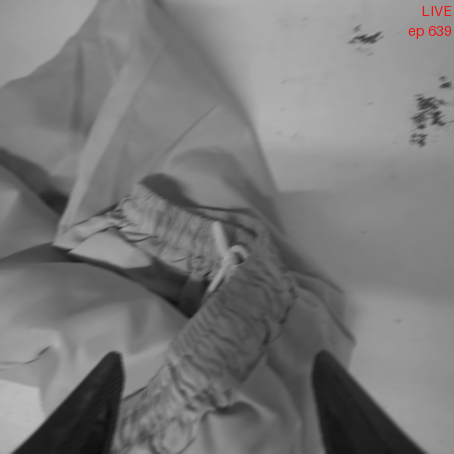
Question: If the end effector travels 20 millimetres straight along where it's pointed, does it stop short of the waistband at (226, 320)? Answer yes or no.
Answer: yes

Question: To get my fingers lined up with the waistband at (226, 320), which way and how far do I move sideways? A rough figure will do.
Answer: right: 6 millimetres

